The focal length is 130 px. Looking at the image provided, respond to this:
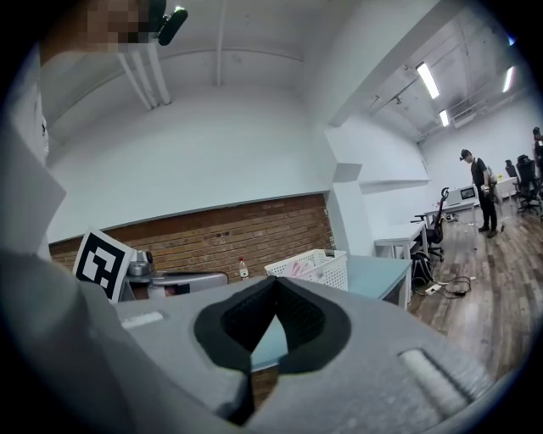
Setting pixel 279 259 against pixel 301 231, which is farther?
pixel 301 231

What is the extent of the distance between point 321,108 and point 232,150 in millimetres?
1136

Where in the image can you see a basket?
(317, 265)

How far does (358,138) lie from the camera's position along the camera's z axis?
1741 mm

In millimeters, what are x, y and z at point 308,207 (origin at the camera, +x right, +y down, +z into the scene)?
(362, -61, 1334)

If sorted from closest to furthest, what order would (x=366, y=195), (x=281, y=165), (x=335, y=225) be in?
(x=281, y=165), (x=335, y=225), (x=366, y=195)

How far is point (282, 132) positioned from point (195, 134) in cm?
89.5

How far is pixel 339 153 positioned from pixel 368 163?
950mm

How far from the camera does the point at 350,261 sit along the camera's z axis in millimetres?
920

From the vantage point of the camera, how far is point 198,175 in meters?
0.963

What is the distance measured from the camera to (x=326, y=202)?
4.553 ft

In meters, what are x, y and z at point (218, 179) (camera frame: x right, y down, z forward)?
(-0.464, -0.282, 1.005)

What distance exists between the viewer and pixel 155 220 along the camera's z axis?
0.906 m

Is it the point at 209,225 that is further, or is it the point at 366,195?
the point at 366,195

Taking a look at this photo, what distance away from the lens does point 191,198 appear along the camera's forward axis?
0.916m

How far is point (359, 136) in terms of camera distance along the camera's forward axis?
5.811ft

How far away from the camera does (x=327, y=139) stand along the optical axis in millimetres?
1162

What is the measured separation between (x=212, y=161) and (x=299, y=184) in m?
0.825
